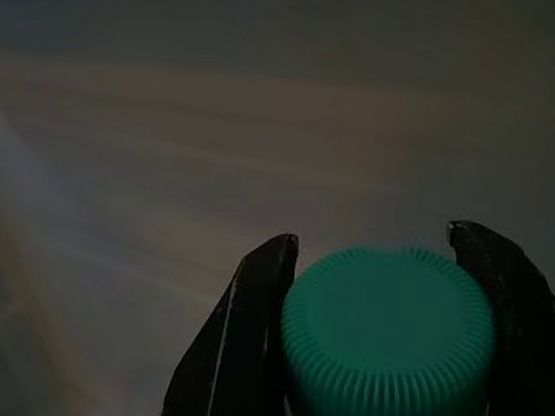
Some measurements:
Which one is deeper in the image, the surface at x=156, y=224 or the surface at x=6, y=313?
surface at x=6, y=313

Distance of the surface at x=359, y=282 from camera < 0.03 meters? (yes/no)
no

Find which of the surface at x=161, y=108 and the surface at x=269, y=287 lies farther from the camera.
surface at x=161, y=108

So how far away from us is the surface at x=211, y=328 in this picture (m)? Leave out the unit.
0.082

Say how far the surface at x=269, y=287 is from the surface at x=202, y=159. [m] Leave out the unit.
0.156

